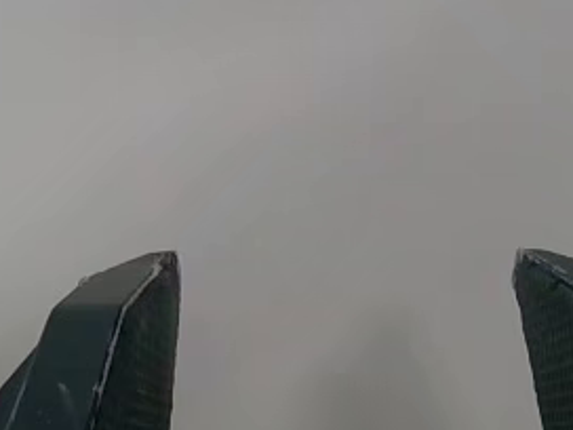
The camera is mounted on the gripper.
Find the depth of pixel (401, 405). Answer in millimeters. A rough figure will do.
117 millimeters
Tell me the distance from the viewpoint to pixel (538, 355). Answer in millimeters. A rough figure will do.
95 millimeters
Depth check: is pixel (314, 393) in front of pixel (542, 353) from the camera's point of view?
no
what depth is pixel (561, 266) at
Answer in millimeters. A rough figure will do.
91 millimeters
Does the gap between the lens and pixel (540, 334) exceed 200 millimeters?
no
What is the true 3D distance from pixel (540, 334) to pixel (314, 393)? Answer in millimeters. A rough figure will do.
38 millimeters
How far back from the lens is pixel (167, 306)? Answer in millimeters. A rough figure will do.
92 millimeters
